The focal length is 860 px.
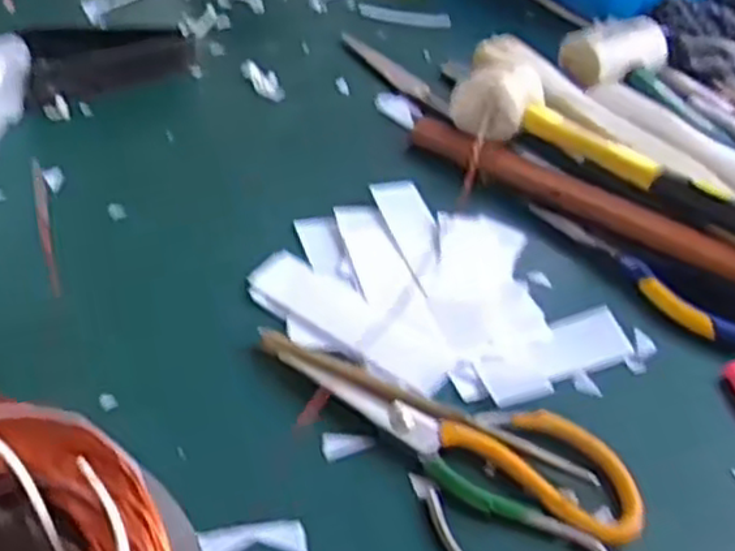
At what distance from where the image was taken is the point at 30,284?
48.3 centimetres

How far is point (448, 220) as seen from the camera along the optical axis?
0.55 meters

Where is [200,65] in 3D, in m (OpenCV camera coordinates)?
(-0.129, -0.161, 0.650)

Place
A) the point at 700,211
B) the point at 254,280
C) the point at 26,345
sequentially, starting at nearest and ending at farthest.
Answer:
1. the point at 26,345
2. the point at 254,280
3. the point at 700,211

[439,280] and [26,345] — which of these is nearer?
[26,345]

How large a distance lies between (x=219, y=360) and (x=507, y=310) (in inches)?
6.71

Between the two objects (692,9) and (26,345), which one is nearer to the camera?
(26,345)

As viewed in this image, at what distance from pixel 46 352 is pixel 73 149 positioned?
17.1 cm

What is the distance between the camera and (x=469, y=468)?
0.43 meters

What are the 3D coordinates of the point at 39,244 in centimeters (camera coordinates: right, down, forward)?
(-19.6, -1.9, 50.6)

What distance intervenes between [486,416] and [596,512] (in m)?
0.07

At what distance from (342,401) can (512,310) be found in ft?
0.42

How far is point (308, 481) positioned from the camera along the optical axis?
0.41 metres

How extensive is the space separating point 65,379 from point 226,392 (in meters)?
0.08

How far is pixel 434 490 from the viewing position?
0.41 meters

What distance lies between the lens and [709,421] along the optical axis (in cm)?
48.0

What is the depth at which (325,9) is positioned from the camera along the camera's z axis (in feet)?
2.48

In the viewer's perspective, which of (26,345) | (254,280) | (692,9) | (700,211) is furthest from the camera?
(692,9)

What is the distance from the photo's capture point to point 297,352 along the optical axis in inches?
17.98

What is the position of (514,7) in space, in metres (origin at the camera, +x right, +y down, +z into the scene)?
(0.137, -0.252, 0.802)

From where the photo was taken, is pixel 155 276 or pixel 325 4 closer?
pixel 155 276

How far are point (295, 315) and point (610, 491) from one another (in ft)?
0.62

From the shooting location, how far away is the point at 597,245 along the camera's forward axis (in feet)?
1.80
